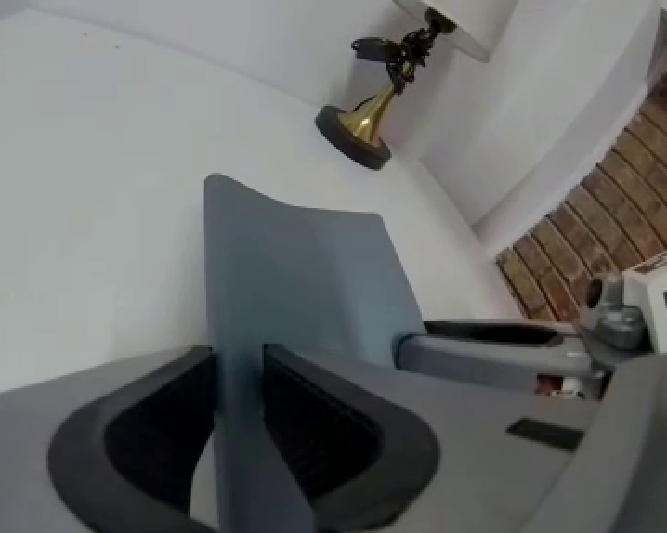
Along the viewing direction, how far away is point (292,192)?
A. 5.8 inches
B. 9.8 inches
B. 9.8 inches
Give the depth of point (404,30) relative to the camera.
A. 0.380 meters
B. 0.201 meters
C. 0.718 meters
A. 0.380 meters
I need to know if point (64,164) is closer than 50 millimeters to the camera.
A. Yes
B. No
B. No
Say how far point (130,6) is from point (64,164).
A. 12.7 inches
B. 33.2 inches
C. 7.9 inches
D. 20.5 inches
A. 12.7 inches
